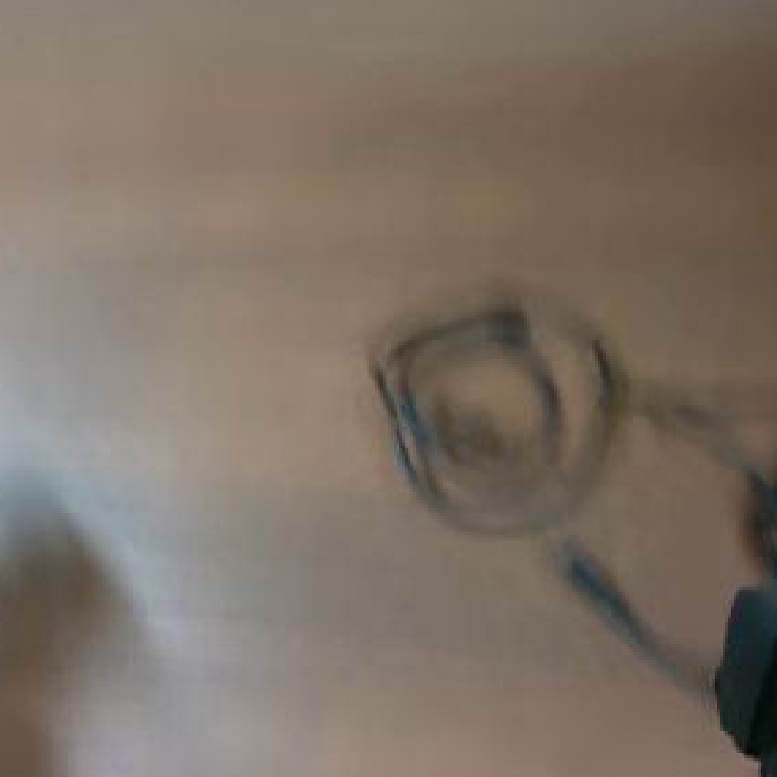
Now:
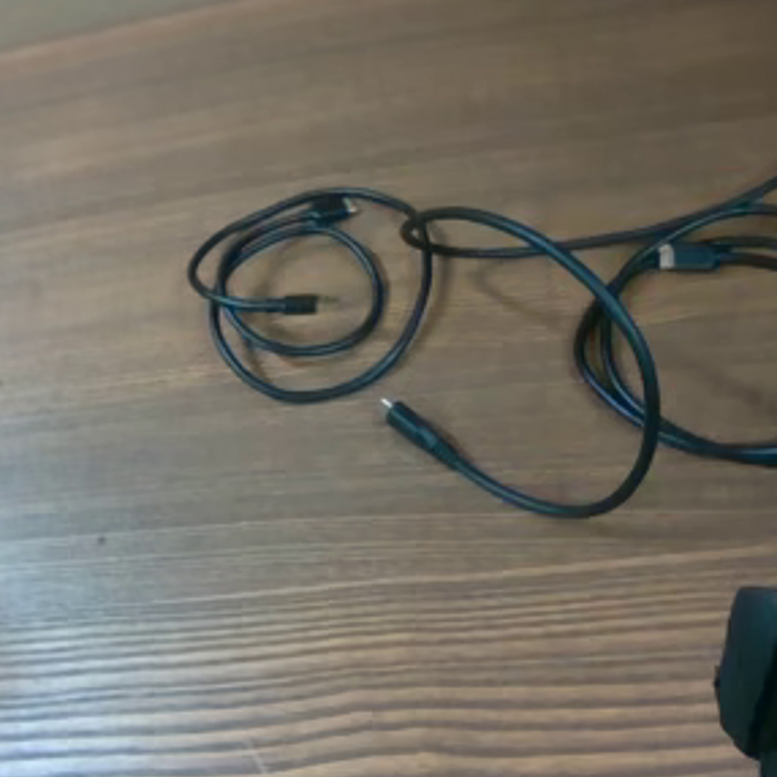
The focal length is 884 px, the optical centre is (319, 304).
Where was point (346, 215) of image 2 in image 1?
[530, 343]
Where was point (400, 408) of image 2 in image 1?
[572, 560]
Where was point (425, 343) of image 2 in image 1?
[600, 494]
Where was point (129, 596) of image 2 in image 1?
[301, 696]
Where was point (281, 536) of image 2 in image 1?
[447, 666]
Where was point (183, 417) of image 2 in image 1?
[359, 522]
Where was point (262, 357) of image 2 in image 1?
[437, 474]
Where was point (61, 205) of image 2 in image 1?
[246, 269]
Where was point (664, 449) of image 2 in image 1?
out of view
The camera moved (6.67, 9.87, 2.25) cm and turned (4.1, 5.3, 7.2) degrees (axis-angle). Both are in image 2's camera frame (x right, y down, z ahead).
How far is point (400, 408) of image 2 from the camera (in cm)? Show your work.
Match in image 1: (572, 560)
Lens distortion: small
Without the rotation = (572, 560) rotated by (-4.1, -5.3, -7.2) degrees = (524, 594)
Shift in y = 594 - 408 = 186 px
Pixels from centre = 594 - 304 = 290 px
Depth = (focal length * move down - pixels from centre * move ahead) / shift = (884 * 9.87 - 290 * 2.25) / 186 = (8725.08 - 652.5) / 186 = 8072.58 / 186 = 43.4 cm
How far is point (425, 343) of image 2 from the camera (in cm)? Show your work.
Match in image 1: (600, 494)
Lens distortion: small
Without the rotation = (600, 494) rotated by (-4.1, -5.3, -7.2) degrees = (541, 524)
Shift in y = 524 - 343 = 181 px
Pixels from centre = 524 - 304 = 220 px
Depth = (focal length * move down - pixels from centre * move ahead) / shift = (884 * 9.87 - 220 * 2.25) / 181 = (8725.08 - 495) / 181 = 8230.08 / 181 = 45.5 cm
